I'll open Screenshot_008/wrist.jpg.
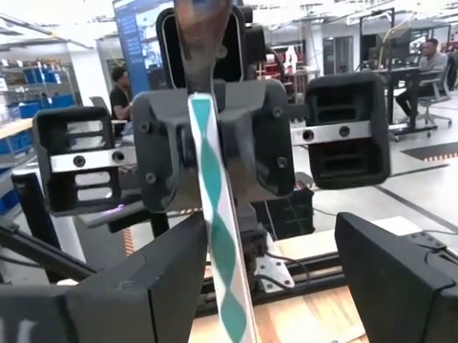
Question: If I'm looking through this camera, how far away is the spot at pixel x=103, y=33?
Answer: approximately 465.3 centimetres

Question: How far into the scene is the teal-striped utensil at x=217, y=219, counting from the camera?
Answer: approximately 10.4 centimetres

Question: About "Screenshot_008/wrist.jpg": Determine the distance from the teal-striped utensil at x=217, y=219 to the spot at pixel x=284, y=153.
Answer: approximately 5.9 centimetres

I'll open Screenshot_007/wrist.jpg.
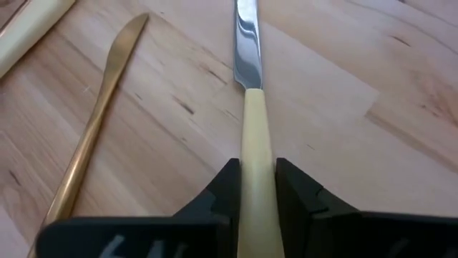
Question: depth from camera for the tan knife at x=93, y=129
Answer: approximately 12.2 centimetres

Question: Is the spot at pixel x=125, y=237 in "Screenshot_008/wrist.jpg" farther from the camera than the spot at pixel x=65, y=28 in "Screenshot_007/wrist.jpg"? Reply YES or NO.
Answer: YES

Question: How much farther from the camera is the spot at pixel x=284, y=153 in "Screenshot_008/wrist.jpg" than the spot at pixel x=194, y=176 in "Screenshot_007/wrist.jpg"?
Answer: 3.8 centimetres

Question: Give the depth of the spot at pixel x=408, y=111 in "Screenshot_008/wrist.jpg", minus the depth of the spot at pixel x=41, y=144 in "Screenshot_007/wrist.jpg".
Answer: 390.8 centimetres

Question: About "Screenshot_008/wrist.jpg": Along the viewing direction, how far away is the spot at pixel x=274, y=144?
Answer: approximately 14.8 centimetres

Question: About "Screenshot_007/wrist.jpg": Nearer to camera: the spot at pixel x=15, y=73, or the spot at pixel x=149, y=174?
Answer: the spot at pixel x=149, y=174

